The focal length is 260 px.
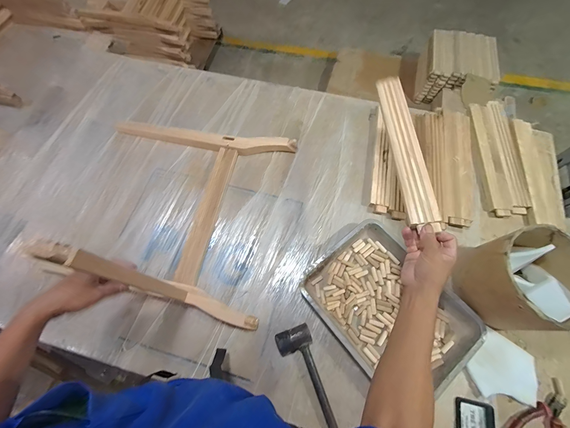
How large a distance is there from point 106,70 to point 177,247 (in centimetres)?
81.1

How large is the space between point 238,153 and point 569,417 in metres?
1.06

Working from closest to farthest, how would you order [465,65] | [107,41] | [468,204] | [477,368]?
[477,368]
[468,204]
[107,41]
[465,65]

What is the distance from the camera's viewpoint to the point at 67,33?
1246 millimetres

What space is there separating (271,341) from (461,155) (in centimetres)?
77.7

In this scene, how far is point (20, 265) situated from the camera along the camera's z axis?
733 millimetres

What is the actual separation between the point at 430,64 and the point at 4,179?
2.13 meters

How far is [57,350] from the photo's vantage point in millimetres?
648

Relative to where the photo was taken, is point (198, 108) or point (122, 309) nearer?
point (122, 309)

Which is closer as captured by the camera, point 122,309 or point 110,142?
point 122,309

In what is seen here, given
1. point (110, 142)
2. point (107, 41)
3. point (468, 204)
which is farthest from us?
point (107, 41)

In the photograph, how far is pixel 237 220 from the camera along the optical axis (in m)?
0.78

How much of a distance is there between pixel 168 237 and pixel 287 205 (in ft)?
1.20

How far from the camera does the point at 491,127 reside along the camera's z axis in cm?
85.9

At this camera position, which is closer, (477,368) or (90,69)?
(477,368)

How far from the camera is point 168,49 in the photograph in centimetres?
166.5

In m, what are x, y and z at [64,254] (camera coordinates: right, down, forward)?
(-0.259, 0.047, 0.307)

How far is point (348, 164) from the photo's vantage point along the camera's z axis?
32.99 inches

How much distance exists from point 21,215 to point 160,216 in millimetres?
409

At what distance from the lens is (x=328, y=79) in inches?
82.13

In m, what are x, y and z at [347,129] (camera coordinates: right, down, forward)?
(0.214, -0.290, 0.895)

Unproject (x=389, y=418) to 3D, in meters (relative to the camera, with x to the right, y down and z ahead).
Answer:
(0.145, 0.283, 0.361)

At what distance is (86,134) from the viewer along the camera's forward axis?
2.982 feet
